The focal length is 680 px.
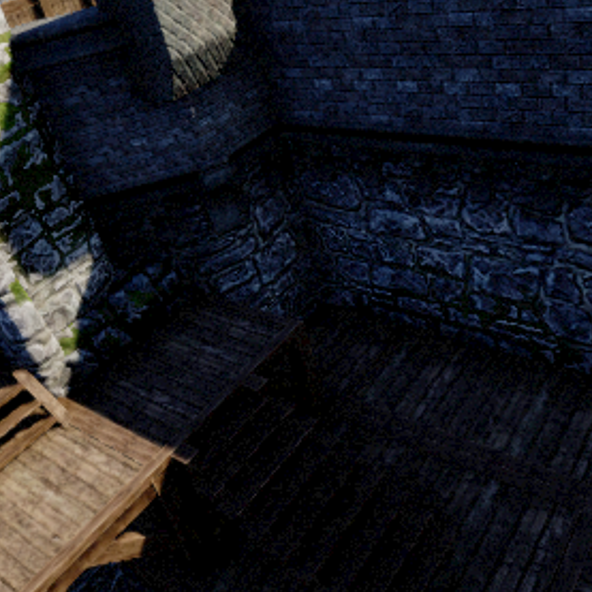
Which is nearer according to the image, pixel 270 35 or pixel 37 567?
pixel 37 567

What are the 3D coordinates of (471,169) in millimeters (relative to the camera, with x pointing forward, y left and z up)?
(9854, -2574, 1908)

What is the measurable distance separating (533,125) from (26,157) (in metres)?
6.98

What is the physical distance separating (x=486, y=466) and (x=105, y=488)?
5.38 m

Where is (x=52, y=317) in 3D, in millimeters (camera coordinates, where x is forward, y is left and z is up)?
(10544, 3695, -248)

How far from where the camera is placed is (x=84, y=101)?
385 inches

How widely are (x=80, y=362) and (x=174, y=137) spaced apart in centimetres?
372

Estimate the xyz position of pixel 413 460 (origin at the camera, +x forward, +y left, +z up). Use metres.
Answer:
(10.79, -1.81, -2.44)

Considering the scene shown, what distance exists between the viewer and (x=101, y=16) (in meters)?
9.08

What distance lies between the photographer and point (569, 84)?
26.5 feet

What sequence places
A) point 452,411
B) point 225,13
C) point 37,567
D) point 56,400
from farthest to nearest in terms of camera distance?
1. point 452,411
2. point 56,400
3. point 225,13
4. point 37,567

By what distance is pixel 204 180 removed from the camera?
10.6 m

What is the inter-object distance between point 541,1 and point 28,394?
8781 millimetres

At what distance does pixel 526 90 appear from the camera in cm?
845

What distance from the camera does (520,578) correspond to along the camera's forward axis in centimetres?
898

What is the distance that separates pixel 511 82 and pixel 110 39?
5465mm

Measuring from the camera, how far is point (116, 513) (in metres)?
8.69

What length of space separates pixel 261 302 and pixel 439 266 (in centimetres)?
341

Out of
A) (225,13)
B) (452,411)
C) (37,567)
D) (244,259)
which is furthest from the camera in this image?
(244,259)

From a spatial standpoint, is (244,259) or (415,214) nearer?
(415,214)

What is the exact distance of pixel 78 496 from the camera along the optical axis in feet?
29.5

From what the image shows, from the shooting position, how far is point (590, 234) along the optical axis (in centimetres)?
971

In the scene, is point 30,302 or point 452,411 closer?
point 30,302
